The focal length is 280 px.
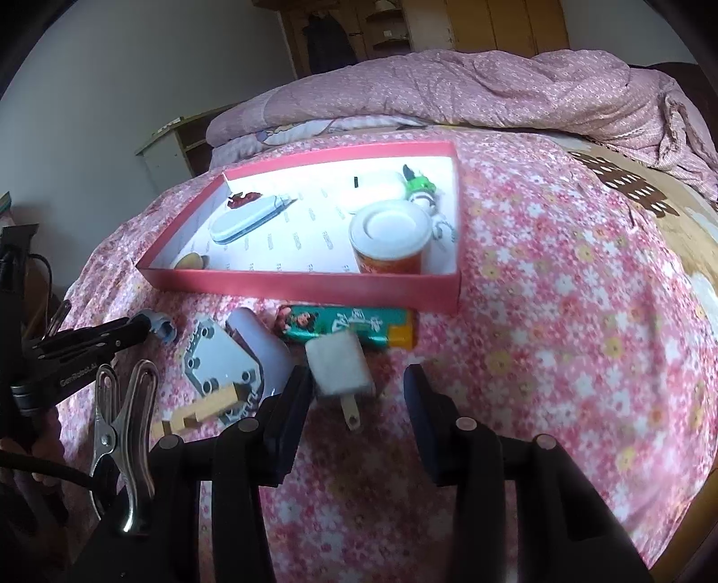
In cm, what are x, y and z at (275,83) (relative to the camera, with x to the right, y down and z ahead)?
(-88.7, -231.4, 214.4)

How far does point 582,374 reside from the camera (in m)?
0.101

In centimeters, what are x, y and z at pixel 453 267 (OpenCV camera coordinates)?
(5.8, -2.1, 16.3)

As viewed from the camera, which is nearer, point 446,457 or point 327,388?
point 446,457

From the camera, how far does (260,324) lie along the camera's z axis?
5.68 inches

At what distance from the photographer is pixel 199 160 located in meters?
1.173

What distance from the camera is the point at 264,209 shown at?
0.759ft

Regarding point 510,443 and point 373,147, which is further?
point 373,147

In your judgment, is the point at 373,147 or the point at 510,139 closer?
the point at 373,147

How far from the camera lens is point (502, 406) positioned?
4.26 inches

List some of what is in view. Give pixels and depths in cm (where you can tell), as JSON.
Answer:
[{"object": "pale wooden block", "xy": [198, 413], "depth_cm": 12.0}, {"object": "white lid", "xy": [389, 238], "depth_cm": 12.7}, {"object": "flat green printed packet", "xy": [346, 326]}, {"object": "white cube-shaped plug adapter", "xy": [339, 366], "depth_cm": 11.6}, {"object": "shallow red cardboard tray", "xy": [314, 287], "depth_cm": 15.1}]

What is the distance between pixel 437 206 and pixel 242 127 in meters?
0.800

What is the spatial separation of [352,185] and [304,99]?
2.059 ft

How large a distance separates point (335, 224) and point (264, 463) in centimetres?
18.4

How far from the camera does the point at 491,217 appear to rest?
18.2 cm

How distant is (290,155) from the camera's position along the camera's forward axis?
26.8 centimetres

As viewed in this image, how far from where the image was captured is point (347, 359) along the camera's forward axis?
0.117 meters
